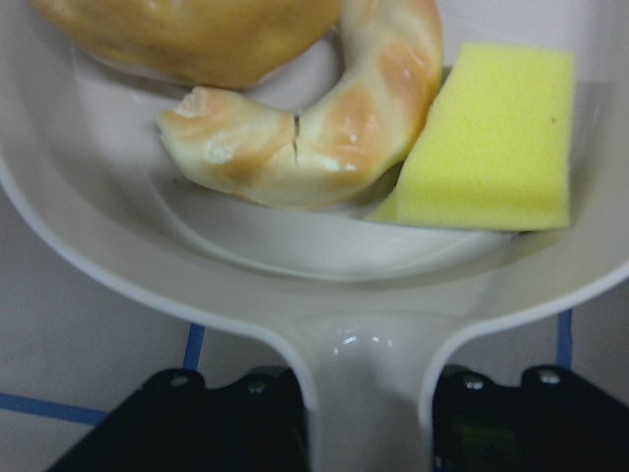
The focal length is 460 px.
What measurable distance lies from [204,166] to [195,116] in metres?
0.016

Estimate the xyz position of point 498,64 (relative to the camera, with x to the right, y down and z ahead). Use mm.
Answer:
(57, -55, 148)

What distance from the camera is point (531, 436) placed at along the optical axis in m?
0.091

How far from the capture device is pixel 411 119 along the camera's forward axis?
145mm

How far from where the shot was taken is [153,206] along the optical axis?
0.166 meters

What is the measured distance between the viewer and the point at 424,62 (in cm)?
14.6

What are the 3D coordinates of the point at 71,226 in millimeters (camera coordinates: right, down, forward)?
(-75, -2, 137)

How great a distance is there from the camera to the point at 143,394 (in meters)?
0.101

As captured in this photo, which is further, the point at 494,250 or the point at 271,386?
the point at 494,250

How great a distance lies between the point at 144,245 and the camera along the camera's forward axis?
0.152 meters

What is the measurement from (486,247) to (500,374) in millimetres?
145

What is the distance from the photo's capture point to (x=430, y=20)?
149 millimetres

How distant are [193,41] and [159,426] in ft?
0.331

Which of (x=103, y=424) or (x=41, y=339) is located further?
(x=41, y=339)

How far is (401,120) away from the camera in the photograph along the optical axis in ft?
0.474

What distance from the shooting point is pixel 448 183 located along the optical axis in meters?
0.144

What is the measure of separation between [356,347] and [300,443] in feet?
0.103

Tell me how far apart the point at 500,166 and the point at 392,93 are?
0.041 meters

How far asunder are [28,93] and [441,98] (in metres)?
0.136

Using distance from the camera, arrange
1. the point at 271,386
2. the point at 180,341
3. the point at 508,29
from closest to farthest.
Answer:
the point at 271,386 → the point at 508,29 → the point at 180,341

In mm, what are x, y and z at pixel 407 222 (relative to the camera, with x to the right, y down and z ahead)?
(29, -4, 156)

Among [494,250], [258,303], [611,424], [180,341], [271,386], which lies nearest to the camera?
[611,424]

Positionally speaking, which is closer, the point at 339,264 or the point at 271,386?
the point at 271,386
